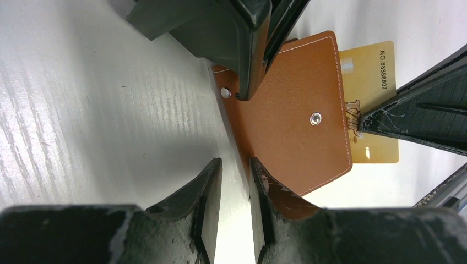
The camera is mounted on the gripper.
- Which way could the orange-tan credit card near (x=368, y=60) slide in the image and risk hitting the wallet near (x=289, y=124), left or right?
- Left
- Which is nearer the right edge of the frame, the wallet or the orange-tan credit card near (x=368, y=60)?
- The orange-tan credit card
